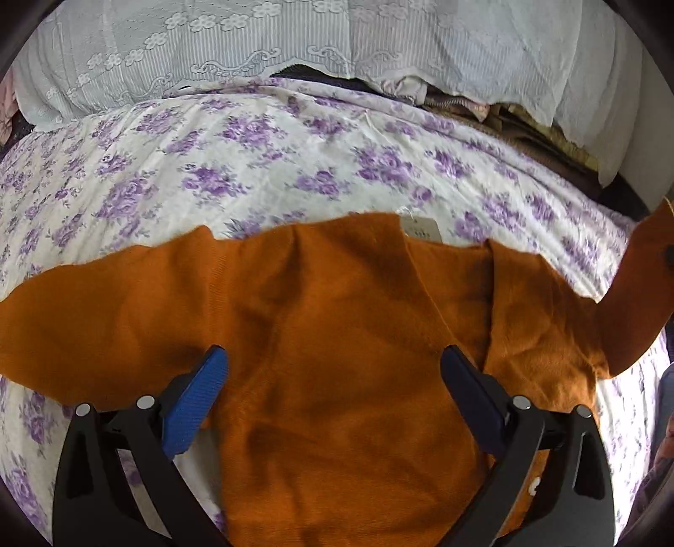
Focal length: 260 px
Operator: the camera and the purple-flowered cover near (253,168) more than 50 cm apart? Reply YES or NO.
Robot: NO.
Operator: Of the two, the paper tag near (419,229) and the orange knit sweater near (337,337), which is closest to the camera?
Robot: The orange knit sweater.
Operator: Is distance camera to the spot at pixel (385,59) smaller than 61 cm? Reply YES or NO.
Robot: YES.
